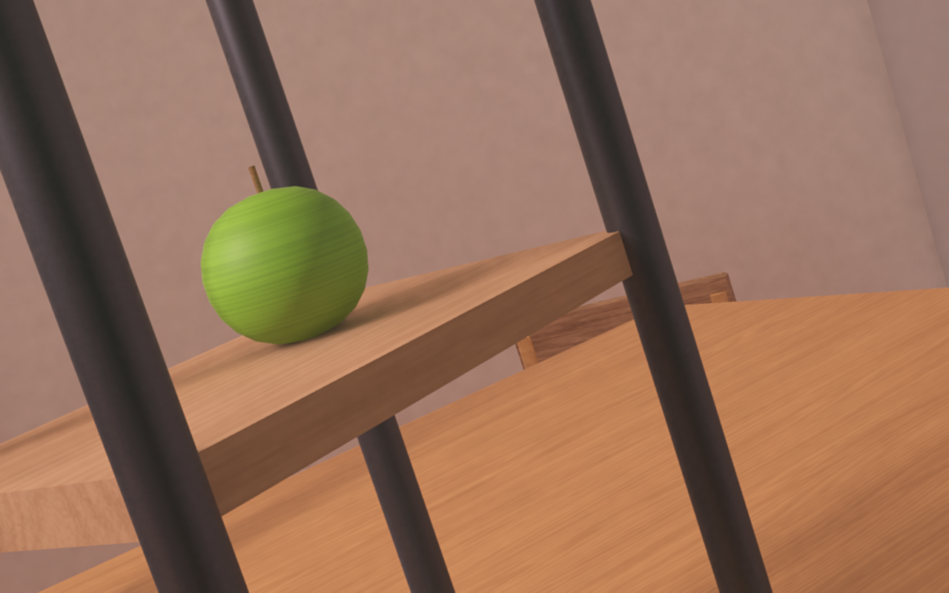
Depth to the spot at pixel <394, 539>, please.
Depth: 62.3 centimeters.
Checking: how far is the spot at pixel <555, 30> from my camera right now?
The depth is 48.9 centimeters.
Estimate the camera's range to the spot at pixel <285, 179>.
Its depth is about 59.5 centimeters.
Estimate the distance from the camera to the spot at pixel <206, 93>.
Maybe 361.0 centimeters.
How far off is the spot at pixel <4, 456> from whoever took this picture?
That's 43.7 centimeters.
